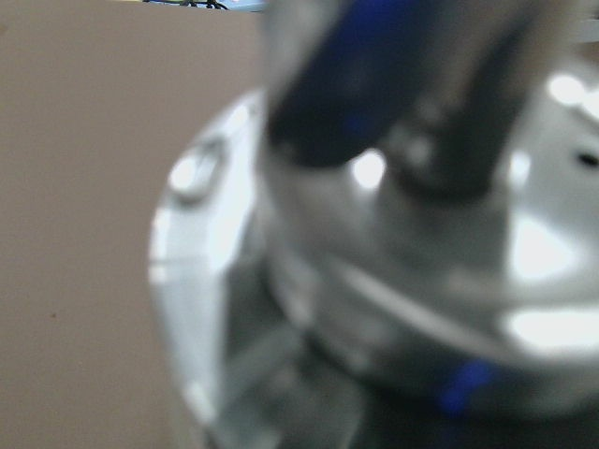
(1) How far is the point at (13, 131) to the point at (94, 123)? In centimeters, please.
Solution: 5.6
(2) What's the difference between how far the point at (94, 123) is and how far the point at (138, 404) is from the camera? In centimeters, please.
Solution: 12.3
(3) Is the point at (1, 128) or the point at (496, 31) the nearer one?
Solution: point at (496, 31)
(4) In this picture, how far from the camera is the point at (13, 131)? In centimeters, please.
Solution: 30.8
